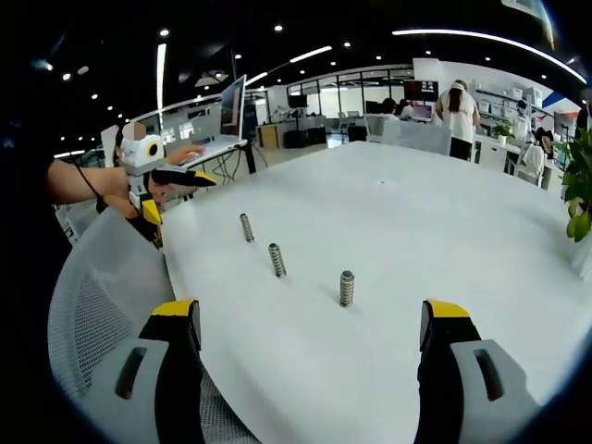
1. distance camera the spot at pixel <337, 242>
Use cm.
It's about 34.7 centimeters away.
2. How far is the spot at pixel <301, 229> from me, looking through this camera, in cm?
About 39.7 centimeters.
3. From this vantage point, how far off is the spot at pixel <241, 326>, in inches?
Roughly 8.5 inches from the viewpoint.
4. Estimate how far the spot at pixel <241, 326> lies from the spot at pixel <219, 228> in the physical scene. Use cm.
Close to 28.0 centimeters.
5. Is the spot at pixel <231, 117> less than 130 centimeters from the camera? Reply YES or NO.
YES
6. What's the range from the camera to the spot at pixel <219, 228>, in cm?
Close to 44.0 centimeters.
